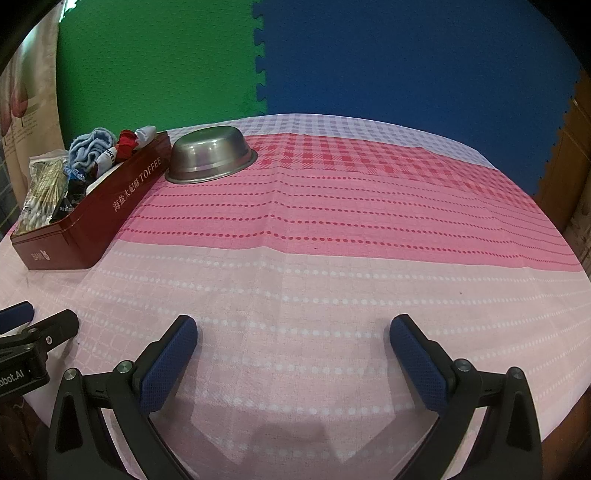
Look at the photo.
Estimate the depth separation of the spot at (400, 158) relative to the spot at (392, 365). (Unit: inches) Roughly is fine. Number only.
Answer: 9
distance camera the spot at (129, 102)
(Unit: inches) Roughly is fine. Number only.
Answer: 18
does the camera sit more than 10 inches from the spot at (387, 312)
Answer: Nope
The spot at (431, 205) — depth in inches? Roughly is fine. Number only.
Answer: 9
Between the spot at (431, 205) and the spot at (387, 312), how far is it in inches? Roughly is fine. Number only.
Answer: 6
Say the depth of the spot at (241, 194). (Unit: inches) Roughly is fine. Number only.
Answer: 9
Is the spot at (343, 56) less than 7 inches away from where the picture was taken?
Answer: Nope
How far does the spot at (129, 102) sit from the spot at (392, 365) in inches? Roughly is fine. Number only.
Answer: 32
